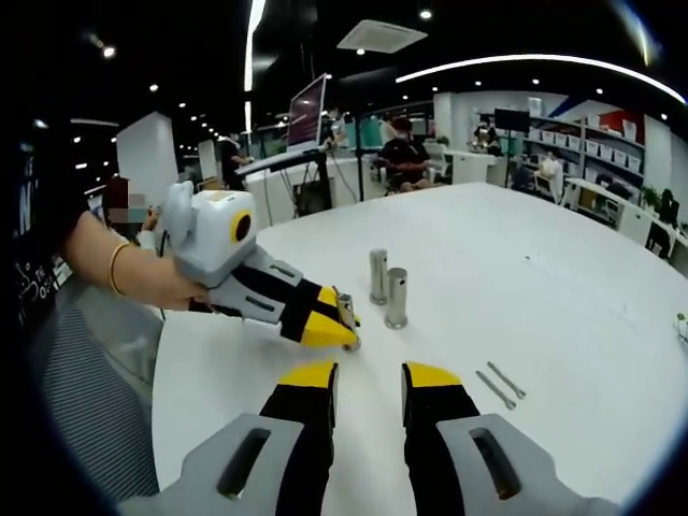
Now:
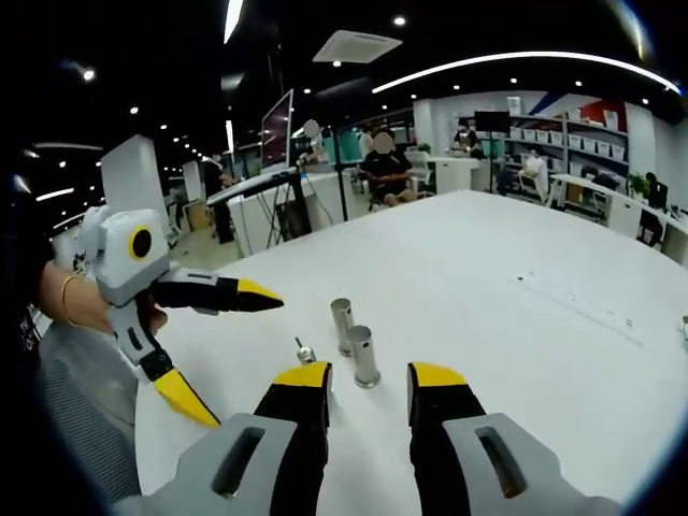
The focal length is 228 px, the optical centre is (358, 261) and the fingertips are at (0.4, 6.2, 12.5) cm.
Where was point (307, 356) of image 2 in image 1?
[346, 300]
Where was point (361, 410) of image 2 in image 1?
[391, 347]
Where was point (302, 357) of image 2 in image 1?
[341, 300]
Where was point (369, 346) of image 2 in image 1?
[404, 284]
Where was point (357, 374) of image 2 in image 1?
[388, 316]
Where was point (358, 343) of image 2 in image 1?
[396, 280]
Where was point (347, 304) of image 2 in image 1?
[384, 253]
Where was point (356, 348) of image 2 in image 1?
[393, 286]
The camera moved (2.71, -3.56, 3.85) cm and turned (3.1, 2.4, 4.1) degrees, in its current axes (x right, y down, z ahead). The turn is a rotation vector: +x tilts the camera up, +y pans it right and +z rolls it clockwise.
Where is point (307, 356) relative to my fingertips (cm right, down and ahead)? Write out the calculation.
Same point in image 1: (346, 300)
Lens distortion: too large to triangulate
Depth by eye ≈ 15.8 cm
Right of the camera ≈ -3.8 cm
Down from the camera ≈ 7.1 cm
Offset = (right, down, depth) − fingertips = (-3.8, 7.1, 15.8) − (0.4, 6.2, 12.5) = (-4.2, 0.9, 3.3) cm
Is that point where the fingertips would close? no
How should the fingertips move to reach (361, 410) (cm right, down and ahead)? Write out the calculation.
Same point in image 1: (391, 347)
Lens distortion: too large to triangulate
Depth by eye ≈ 16.9 cm
Right of the camera ≈ 0.3 cm
Down from the camera ≈ 13.0 cm
Offset = (right, down, depth) − fingertips = (0.3, 13.0, 16.9) − (0.4, 6.2, 12.5) = (-0.1, 6.8, 4.4) cm
Is that point where the fingertips would close? no
